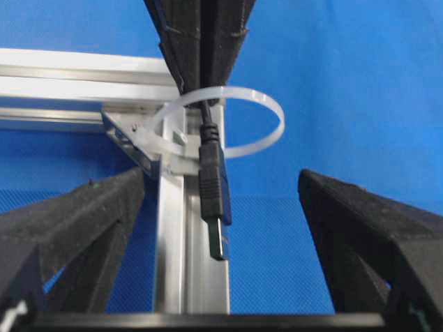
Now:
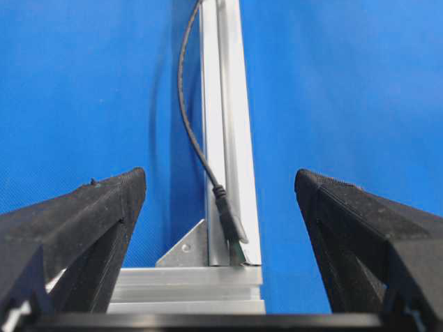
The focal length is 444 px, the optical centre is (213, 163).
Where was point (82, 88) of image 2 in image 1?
out of view
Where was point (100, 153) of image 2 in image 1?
out of view
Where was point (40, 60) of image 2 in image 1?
out of view
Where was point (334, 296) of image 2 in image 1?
on the gripper
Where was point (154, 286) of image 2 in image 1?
out of view
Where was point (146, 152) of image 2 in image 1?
out of view
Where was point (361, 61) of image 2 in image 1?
out of view
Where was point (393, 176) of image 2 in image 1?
out of view
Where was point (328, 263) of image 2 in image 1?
on the gripper
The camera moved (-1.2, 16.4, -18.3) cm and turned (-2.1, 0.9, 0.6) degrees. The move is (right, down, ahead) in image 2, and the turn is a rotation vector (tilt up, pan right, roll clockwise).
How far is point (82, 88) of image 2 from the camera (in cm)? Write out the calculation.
Same point in image 1: out of view, so can't triangulate
Estimated depth ≈ 33.2 cm
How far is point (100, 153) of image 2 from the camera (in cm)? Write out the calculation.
Same point in image 1: out of view, so can't triangulate
Estimated depth ≈ 30.8 cm
